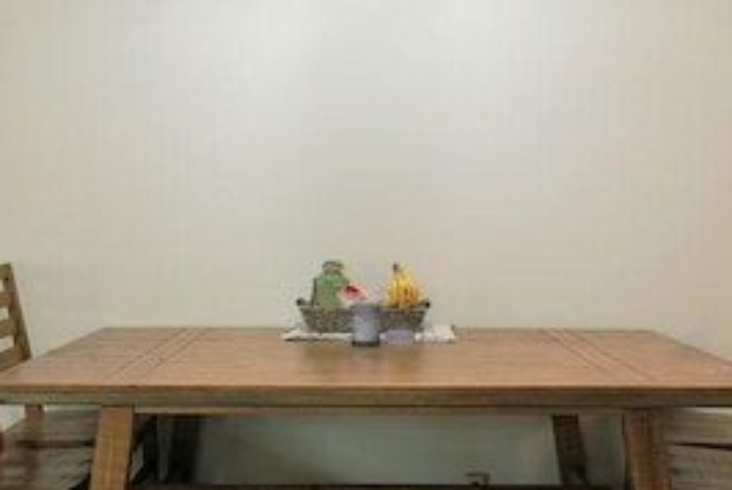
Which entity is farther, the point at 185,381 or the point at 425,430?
the point at 425,430

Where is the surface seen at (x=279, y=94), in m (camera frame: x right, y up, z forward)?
(-0.30, 0.50, 2.74)

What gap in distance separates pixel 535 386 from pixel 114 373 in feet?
3.10

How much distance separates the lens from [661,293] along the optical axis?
281cm

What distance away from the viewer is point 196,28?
272 centimetres

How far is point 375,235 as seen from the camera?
2775 millimetres

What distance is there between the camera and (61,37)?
2.72 meters

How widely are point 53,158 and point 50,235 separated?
26cm

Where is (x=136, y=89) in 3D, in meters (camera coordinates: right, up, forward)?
(-0.78, 0.53, 2.73)

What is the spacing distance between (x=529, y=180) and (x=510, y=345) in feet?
2.22

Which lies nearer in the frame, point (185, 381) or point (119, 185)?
point (185, 381)

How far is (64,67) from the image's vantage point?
2719 millimetres

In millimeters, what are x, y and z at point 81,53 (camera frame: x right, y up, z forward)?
(-967, 647, 2717)

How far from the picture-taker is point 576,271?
2.80 m

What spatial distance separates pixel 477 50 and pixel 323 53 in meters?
0.51

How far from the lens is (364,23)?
8.98 ft

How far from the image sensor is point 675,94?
9.14 feet

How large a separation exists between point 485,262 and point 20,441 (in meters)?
1.55

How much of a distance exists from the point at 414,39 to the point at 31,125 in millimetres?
1322

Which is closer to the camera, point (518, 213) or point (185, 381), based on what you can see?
point (185, 381)

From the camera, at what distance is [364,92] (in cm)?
275
